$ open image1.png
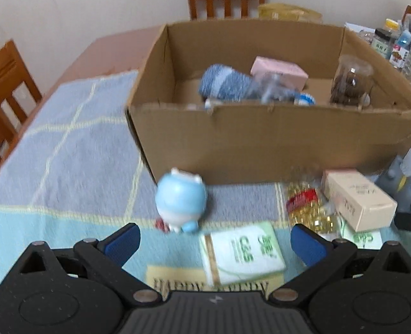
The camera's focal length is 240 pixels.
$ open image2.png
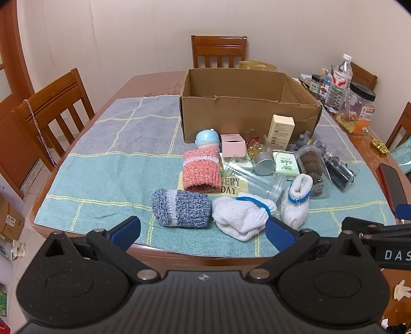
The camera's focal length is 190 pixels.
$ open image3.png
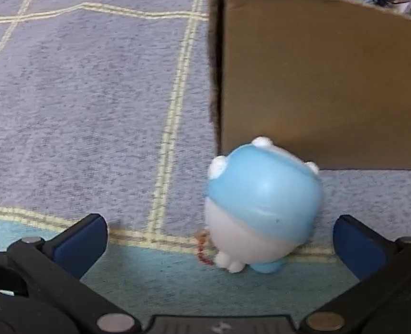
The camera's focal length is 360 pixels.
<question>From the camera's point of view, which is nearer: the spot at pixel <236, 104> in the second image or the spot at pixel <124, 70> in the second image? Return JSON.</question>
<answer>{"result": "spot at pixel <236, 104> in the second image"}</answer>
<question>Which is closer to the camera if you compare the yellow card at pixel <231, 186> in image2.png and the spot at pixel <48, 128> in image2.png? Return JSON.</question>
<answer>{"result": "yellow card at pixel <231, 186> in image2.png"}</answer>
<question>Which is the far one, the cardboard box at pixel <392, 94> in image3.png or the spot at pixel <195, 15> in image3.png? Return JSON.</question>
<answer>{"result": "spot at pixel <195, 15> in image3.png"}</answer>
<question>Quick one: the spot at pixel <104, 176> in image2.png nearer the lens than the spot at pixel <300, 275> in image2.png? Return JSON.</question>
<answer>{"result": false}</answer>
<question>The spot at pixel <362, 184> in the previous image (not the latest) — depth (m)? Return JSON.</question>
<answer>{"result_m": 0.308}</answer>
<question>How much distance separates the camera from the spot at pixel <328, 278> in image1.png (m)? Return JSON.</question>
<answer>{"result_m": 0.065}</answer>
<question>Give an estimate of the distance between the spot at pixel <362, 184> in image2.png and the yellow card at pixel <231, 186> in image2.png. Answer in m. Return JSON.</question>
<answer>{"result_m": 0.298}</answer>
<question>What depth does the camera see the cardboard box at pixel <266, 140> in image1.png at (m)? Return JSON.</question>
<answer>{"result_m": 0.181}</answer>
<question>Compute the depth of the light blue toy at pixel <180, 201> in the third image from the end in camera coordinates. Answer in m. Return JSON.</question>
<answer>{"result_m": 0.194}</answer>
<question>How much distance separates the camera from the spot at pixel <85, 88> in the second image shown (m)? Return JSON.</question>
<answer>{"result_m": 1.341}</answer>
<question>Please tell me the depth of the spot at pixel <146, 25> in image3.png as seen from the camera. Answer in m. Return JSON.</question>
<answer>{"result_m": 0.223}</answer>
